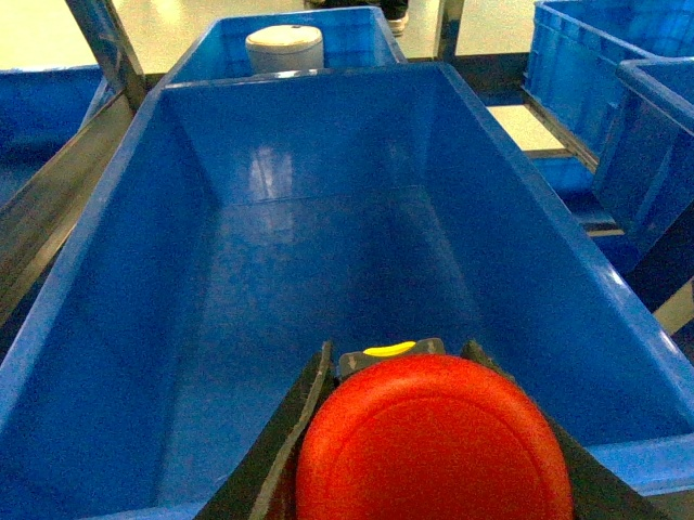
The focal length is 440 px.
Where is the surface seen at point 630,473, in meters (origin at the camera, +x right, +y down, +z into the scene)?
(0.113, 0.085, 0.180)

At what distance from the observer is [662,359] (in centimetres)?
22.0

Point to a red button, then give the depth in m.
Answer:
[434,444], 0.061 m

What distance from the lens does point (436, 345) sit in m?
0.10

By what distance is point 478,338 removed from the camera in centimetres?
44.4

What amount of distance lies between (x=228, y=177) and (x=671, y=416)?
53.8 centimetres

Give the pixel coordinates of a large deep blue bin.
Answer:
[326, 73]

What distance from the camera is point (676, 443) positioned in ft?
0.62

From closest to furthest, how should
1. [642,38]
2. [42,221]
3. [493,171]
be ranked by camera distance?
[493,171], [42,221], [642,38]

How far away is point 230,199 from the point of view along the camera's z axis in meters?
0.61

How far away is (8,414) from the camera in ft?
0.70

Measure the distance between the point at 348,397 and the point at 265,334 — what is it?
16.05 inches

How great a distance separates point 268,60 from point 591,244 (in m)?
0.70

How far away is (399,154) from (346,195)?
3.70 inches

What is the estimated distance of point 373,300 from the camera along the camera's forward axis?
0.49 meters

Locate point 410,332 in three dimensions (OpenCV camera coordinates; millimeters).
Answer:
(55, 66, 455)

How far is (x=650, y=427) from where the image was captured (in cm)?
22.6

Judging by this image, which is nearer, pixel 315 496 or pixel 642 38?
pixel 315 496

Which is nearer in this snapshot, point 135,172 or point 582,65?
point 135,172
